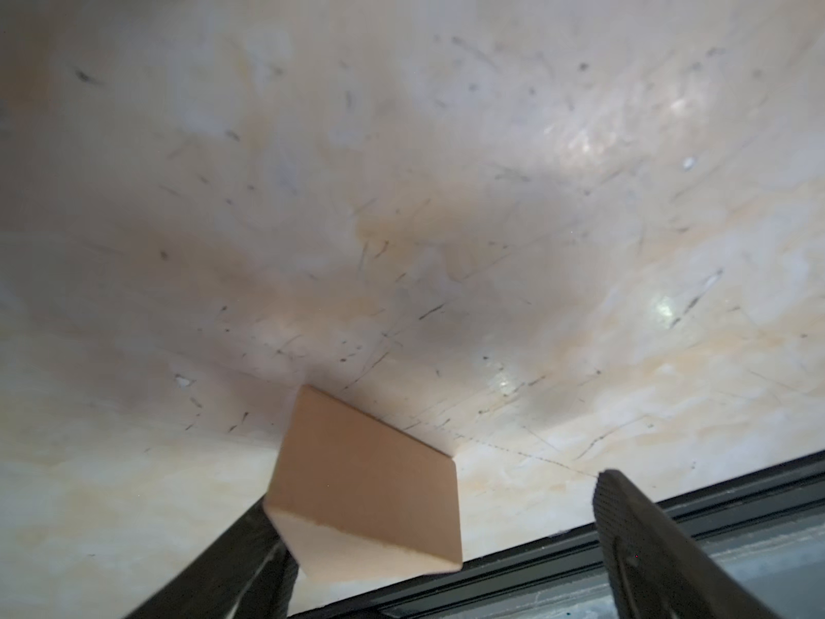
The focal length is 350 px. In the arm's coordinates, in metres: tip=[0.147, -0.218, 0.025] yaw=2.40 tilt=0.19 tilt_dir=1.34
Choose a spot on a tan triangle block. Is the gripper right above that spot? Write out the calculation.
Tan triangle block: pixel (367, 483)
Going straight down, the gripper lands at: (444, 433)
Error right in the image ~ -0.021 m
Error up in the image ~ 0.009 m, ignoring height (the point only appears below the landing spot because of the viewpoint)
Image right, in the arm's axes = (cos(yaw), sin(yaw)) = (cos(2.40), sin(2.40)) = (-0.737, 0.675)
Image up, in the arm's axes = (-sin(yaw), cos(yaw)) = (-0.675, -0.737)
Move = error right * image right + error up * image up = -0.021 * (-0.737, 0.675) + 0.009 * (-0.675, -0.737) = (0.009, -0.021) m
Target = tip + move = (0.147, -0.218) + (0.009, -0.021) = (0.156, -0.239) m
Length of the move = sqrt(0.009**2 + (-0.021)**2) = 0.023 m
Lined up (within 0.02 m)? 0.023 >= 0.02, so no
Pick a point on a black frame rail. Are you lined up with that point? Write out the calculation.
Black frame rail: pixel (756, 489)
Going straight down, the gripper lands at: (444, 433)
Error right in the image ~ 0.133 m
Error up in the image ~ -0.052 m
Image right, in the arm's axes = (cos(yaw), sin(yaw)) = (cos(2.40), sin(2.40)) = (-0.737, 0.675)
Image up, in the arm's axes = (-sin(yaw), cos(yaw)) = (-0.675, -0.737)
Move = error right * image right + error up * image up = 0.133 * (-0.737, 0.675) + (-0.052) * (-0.675, -0.737) = (-0.063, 0.128) m
Target = tip + move = (0.147, -0.218) + (-0.063, 0.128) = (0.084, -0.090) m
Length of the move = sqrt((-0.063)**2 + 0.128**2) = 0.143 m
Lined up (within 0.02 m)? 0.143 >= 0.02, so no
